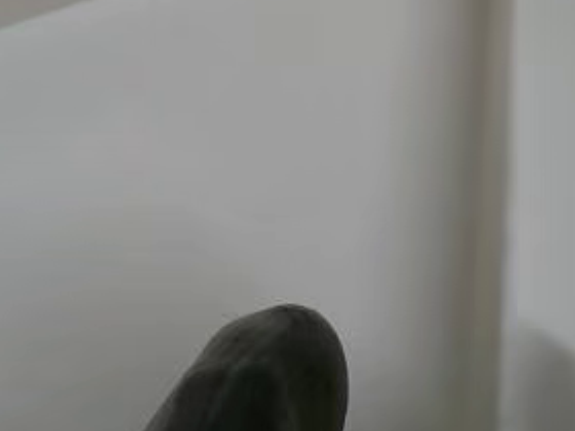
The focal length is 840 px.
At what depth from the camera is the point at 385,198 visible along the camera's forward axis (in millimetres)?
157

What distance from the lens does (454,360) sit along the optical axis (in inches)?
4.65

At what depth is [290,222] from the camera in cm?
15.4

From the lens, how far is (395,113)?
0.550 feet

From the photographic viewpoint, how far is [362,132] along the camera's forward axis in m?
0.17

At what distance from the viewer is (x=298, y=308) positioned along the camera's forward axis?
98mm

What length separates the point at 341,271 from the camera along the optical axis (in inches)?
5.50

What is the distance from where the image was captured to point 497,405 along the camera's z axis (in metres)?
0.10
